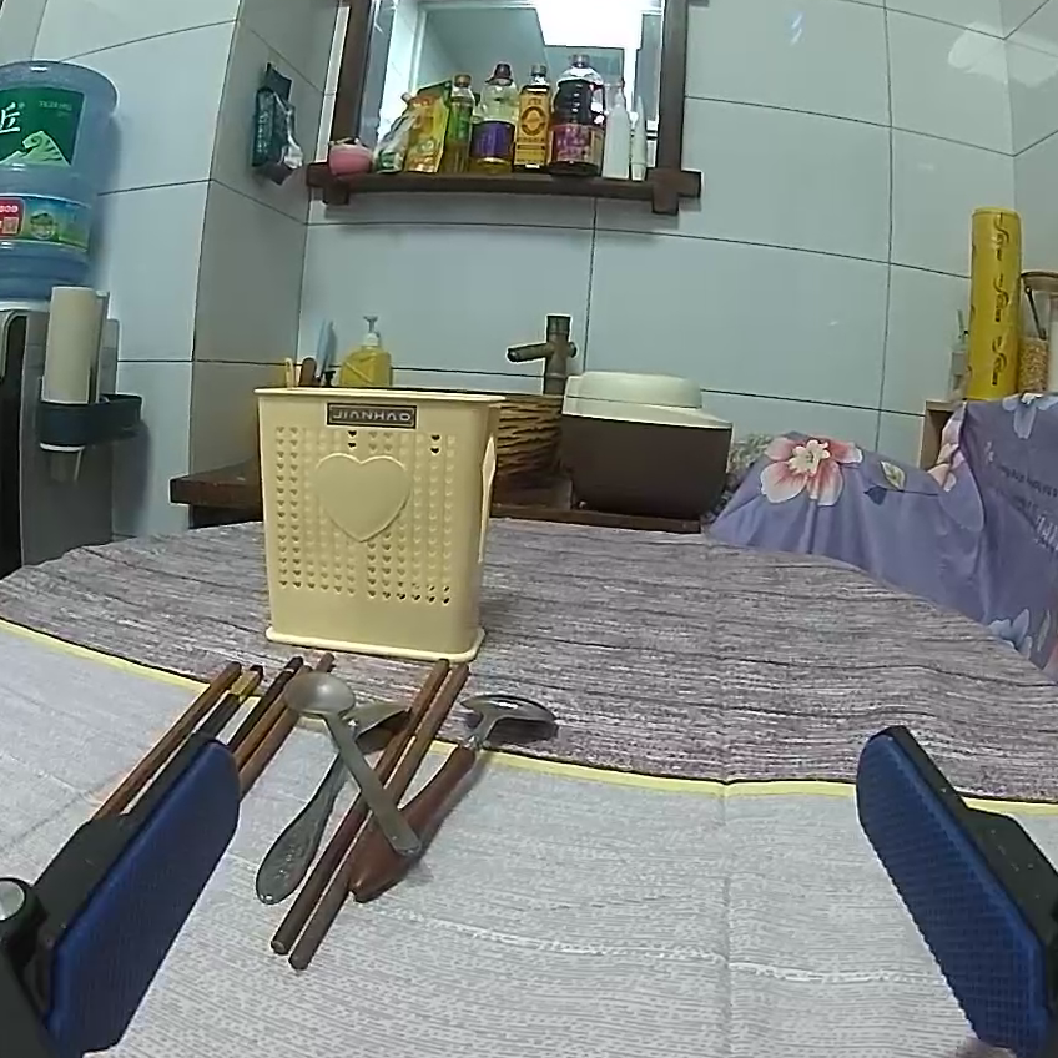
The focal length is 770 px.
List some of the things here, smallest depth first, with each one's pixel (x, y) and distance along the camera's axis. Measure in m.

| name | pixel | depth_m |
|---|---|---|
| brown wooden chopstick | [313, 888] | 0.222 |
| brown wooden chopstick | [337, 888] | 0.224 |
| metal spoon | [282, 868] | 0.231 |
| brown wooden chopstick | [253, 755] | 0.303 |
| metal spoon | [492, 713] | 0.355 |
| metal spoon | [325, 696] | 0.370 |
| cream plastic utensil basket | [376, 503] | 0.428 |
| yellow cylindrical container | [996, 251] | 1.127 |
| yellow soap dispenser | [368, 364] | 1.419 |

